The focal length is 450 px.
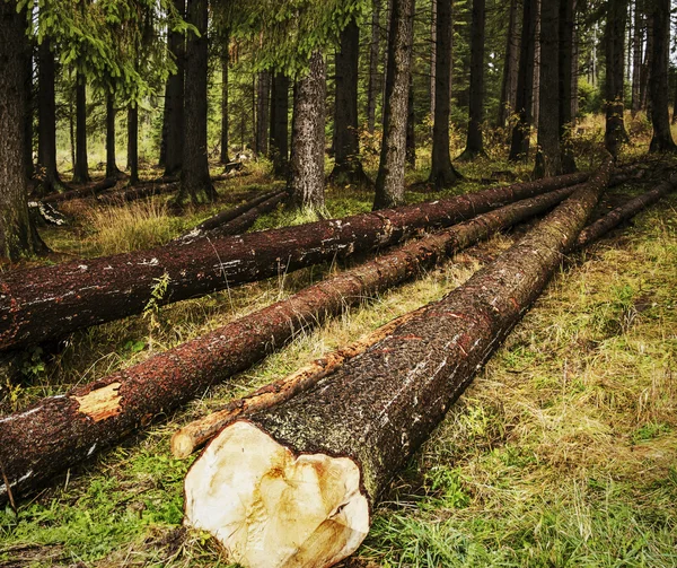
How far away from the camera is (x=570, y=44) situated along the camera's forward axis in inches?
508

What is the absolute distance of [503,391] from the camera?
350cm

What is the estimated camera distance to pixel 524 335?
4.40m

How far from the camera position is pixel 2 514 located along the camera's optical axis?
2459 mm

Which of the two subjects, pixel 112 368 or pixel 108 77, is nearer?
pixel 112 368

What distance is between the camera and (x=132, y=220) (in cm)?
809

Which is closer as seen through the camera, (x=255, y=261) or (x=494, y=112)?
(x=255, y=261)

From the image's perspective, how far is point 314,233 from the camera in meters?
5.62

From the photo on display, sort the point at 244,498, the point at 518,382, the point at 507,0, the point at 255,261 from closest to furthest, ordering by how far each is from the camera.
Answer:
1. the point at 244,498
2. the point at 518,382
3. the point at 255,261
4. the point at 507,0

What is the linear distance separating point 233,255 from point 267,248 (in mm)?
459

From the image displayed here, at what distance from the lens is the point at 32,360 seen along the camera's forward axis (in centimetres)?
372

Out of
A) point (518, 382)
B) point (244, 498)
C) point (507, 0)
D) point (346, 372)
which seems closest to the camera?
point (244, 498)

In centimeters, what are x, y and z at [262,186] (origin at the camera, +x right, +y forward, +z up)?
(-236, 1408, 300)

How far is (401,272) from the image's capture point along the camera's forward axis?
18.9 feet

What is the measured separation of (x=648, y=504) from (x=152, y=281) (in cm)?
392

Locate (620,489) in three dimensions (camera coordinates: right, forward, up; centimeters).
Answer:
(148, 238, -108)

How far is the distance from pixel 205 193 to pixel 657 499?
11.5 meters

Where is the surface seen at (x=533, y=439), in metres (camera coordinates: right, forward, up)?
(1.26, 2.95, -1.01)

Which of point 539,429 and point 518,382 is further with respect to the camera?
point 518,382

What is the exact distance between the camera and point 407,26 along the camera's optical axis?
768 centimetres

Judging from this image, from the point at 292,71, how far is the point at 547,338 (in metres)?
5.39

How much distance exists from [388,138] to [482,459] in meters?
6.48

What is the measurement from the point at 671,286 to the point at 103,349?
19.7 feet
